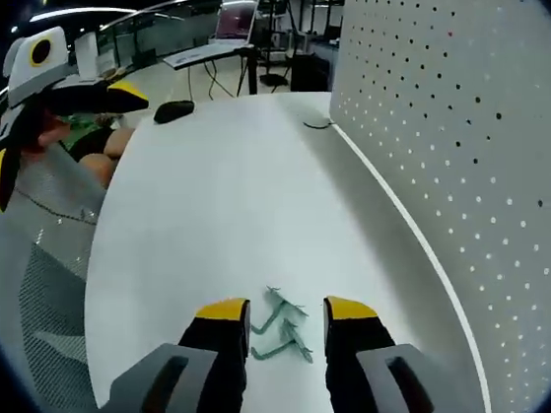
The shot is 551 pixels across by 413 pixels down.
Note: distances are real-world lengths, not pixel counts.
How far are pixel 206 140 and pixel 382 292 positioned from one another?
34.6cm

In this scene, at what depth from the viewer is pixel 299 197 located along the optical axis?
0.844 feet

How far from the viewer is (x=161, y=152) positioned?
32.1 cm

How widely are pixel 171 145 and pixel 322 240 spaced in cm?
30.5

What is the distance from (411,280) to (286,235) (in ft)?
0.493

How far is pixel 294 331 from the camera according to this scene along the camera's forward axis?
5.80 inches

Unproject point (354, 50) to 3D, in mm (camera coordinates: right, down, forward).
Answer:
(121, -245, 242)

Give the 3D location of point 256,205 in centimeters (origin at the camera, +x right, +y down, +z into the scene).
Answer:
(-2.2, -0.1, 24.8)

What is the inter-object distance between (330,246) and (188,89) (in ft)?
11.390

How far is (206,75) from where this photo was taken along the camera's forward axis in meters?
3.240

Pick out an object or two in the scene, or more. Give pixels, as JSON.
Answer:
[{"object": "grey mesh chair", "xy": [36, 284]}, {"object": "monitor", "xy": [235, 21]}]

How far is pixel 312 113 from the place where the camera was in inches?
16.36

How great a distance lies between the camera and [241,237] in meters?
0.219

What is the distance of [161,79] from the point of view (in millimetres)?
3423

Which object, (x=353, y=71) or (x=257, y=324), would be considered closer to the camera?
(x=257, y=324)

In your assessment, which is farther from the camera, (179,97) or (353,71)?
(179,97)

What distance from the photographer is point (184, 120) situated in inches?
15.54
